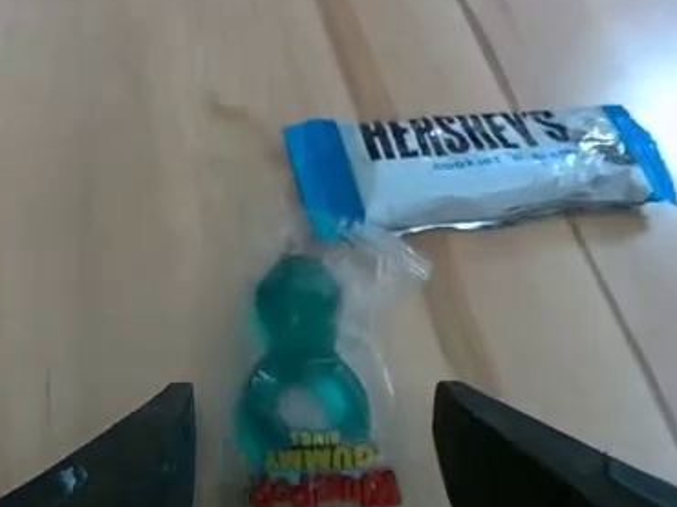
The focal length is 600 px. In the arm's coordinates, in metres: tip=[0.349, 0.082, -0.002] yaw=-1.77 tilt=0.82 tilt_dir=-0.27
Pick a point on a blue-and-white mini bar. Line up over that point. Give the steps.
Blue-and-white mini bar: at (480, 161)
Spot straight below the gripper: (332, 415)
Gap right in the picture ~ 0.035 m
Gap up in the picture ~ 0.058 m
Picture right, in the arm's axes = (cos(yaw), sin(yaw)) = (cos(-1.77), sin(-1.77)) = (-0.198, -0.980)
Picture up, in the arm's axes = (-sin(yaw), cos(yaw)) = (0.980, -0.198)
Move = gap right * picture right + gap up * picture up = 0.035 * (-0.198, -0.980) + 0.058 * (0.980, -0.198) = (0.050, -0.046) m
New position = tip + move = (0.349, 0.082) + (0.050, -0.046) = (0.399, 0.036) m
Length of the move = sqrt(0.050**2 + (-0.046)**2) = 0.068 m
Already lined up (within 0.02 m)? 0.068 >= 0.02, so no
